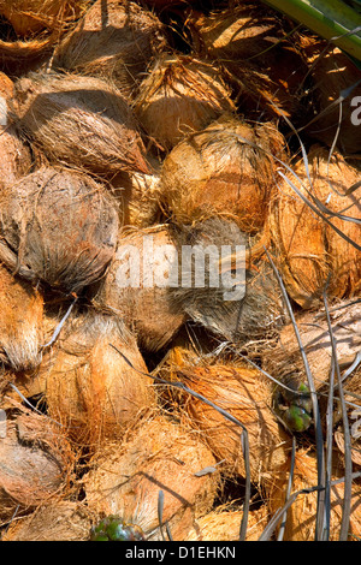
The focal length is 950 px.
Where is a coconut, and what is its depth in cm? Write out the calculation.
Pixel: (152, 477)
Edge pixels: (84, 487), (218, 473)
Apparent size = √((218 - 84)² + (487 - 473)²) = 135 px
Actual size ≈ 15.0 cm
Depth = focal length × actual size / apparent size = 950 × 15.0 / 135 = 105.6 cm
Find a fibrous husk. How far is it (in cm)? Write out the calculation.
Pixel: (96, 380)
Edge pixels: (89, 313), (98, 447)
Apparent size = √((98 - 89)² + (447 - 313)²) = 134 px
Actual size ≈ 15.5 cm
Depth = focal length × actual size / apparent size = 950 × 15.5 / 134 = 109.9 cm
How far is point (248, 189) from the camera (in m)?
1.10
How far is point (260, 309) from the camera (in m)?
1.12
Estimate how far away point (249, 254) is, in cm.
110.8
